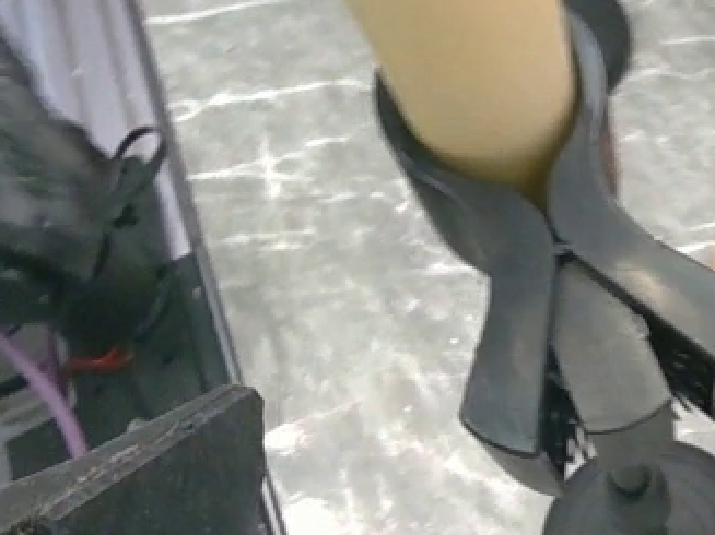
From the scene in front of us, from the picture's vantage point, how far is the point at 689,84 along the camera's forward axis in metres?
0.543

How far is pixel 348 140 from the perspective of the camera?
1.989 ft

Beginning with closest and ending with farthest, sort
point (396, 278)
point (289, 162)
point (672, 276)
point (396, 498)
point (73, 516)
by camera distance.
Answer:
point (73, 516)
point (672, 276)
point (396, 498)
point (396, 278)
point (289, 162)

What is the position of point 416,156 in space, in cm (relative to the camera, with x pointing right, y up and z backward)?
(1.2, 2.1, -18.4)

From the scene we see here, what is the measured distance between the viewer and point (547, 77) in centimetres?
16.3

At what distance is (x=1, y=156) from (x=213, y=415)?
1.71 inches

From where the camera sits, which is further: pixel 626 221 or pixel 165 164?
pixel 165 164

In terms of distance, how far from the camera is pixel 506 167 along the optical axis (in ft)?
0.577

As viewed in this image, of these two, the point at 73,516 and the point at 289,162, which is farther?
the point at 289,162

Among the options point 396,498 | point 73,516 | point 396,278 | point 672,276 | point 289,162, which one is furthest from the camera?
point 289,162

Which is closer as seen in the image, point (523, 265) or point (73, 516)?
point (73, 516)

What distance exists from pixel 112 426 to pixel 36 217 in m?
0.138

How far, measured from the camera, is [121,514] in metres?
0.112

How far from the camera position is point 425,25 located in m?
0.149

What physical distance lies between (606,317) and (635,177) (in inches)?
15.54

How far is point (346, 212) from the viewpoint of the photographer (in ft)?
1.909

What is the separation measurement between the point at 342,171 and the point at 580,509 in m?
0.260

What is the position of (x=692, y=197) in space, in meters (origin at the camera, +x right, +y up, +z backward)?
(0.187, 0.040, -0.510)

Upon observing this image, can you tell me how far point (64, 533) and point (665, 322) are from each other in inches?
3.72

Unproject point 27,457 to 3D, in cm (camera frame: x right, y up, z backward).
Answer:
(-17.6, -10.5, -57.1)

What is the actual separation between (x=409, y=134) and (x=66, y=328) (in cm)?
39.4

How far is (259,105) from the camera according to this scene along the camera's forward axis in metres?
0.642

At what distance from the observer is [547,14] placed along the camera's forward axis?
0.156 m
